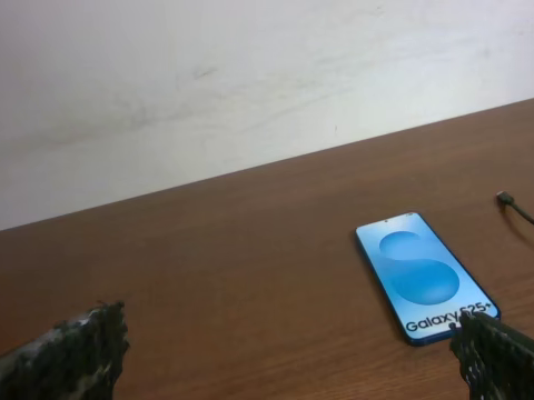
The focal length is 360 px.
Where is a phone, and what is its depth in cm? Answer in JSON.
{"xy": [432, 289], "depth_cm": 30.8}
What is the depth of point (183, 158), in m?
0.609
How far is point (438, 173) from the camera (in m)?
0.480
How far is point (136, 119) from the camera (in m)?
0.568
